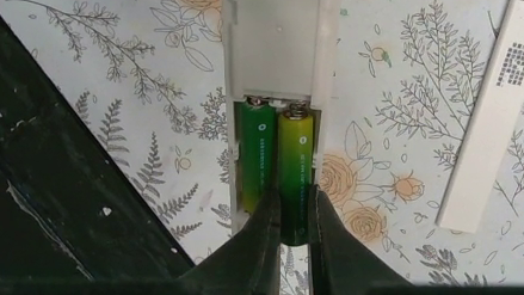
the long white flat strip separation from fingertips - 19 cm
